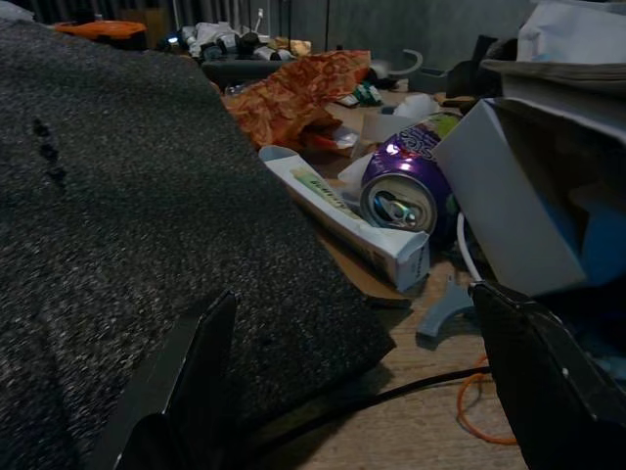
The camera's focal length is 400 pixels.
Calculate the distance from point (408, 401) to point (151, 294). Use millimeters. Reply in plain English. Point (408, 401) and point (151, 294) sit about 114 millimeters from each other.
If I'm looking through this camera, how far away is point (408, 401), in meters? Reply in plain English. Point (408, 401) has a depth from the camera of 0.170 meters.
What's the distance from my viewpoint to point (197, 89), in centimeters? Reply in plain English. Relative to the camera, point (197, 89) sits at a depth of 25.3 centimeters.
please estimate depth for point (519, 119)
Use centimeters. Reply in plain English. From the viewpoint of this photo, point (519, 119) is 20.3 centimeters away.
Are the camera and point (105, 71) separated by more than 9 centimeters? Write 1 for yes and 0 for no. 1
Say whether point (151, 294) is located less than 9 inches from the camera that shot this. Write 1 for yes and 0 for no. 1
